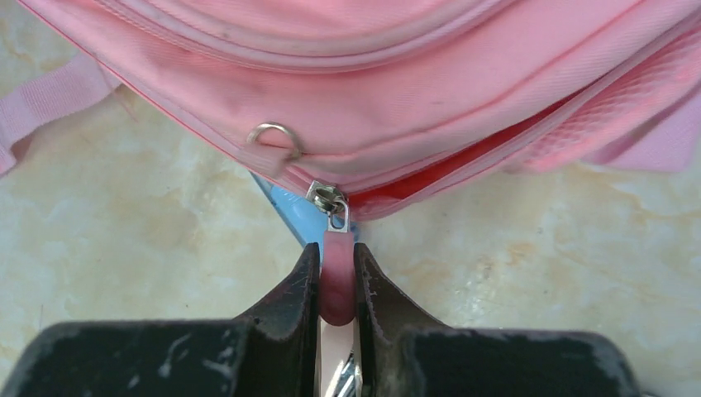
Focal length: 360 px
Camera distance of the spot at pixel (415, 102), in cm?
11.7 cm

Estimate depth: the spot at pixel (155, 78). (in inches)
5.4 in

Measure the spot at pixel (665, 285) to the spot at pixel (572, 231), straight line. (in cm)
5.1 cm

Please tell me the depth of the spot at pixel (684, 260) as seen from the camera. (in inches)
6.8 in

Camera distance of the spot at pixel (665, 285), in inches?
6.8 in

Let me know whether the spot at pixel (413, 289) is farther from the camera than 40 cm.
No

